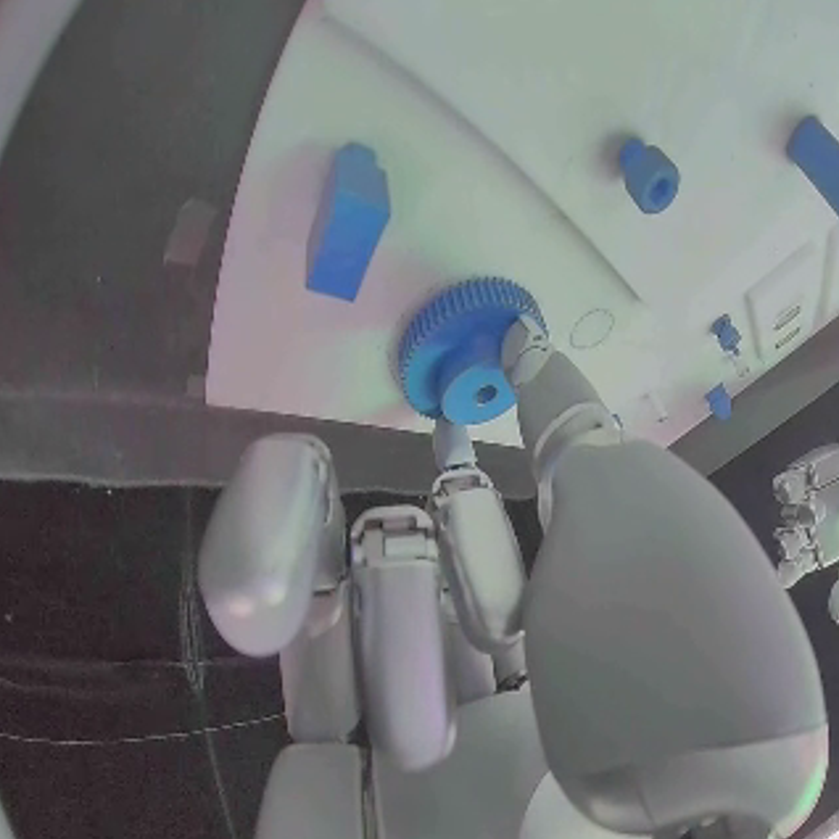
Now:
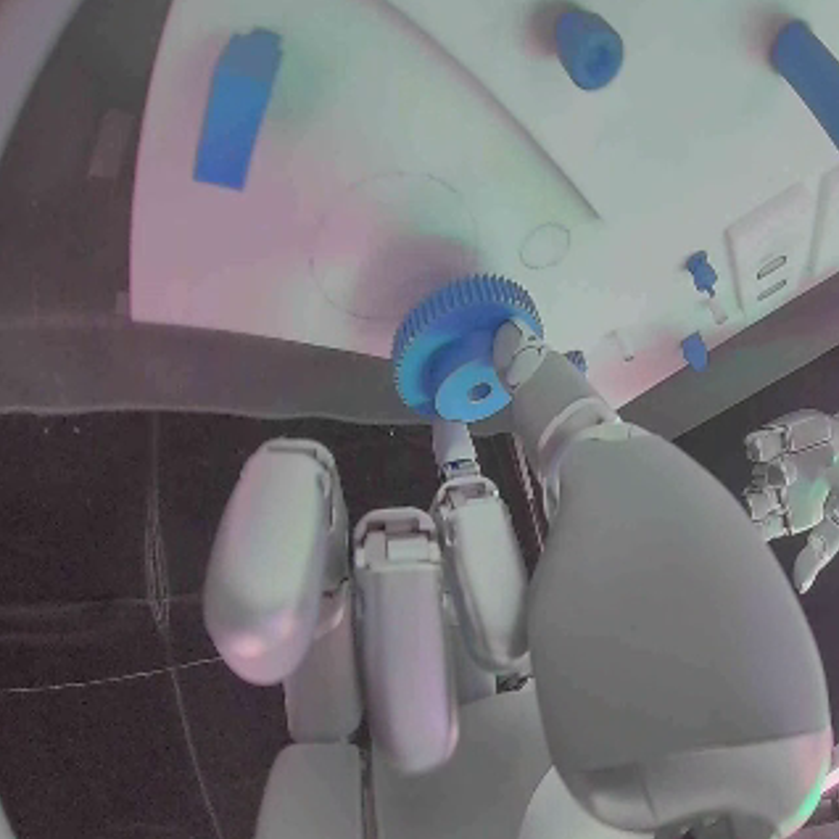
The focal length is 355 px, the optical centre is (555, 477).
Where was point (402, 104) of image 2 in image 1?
[480, 216]
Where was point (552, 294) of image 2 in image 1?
[596, 369]
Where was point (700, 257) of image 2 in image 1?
[724, 320]
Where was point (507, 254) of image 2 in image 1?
[560, 339]
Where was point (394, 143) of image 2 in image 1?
[471, 250]
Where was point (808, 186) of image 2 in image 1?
[817, 241]
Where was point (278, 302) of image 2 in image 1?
[353, 388]
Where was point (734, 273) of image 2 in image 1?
[754, 328]
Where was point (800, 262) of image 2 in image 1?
[813, 308]
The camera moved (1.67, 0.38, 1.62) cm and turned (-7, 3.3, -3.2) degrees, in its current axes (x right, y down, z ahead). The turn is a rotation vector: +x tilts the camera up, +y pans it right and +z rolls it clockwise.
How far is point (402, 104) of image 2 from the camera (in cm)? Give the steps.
Same point in image 1: (480, 216)
Lens distortion: too large to triangulate
Depth by eye ≈ 6.9 cm
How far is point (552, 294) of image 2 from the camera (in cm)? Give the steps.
Same point in image 1: (596, 369)
Lens distortion: too large to triangulate
Depth by eye ≈ 17.1 cm
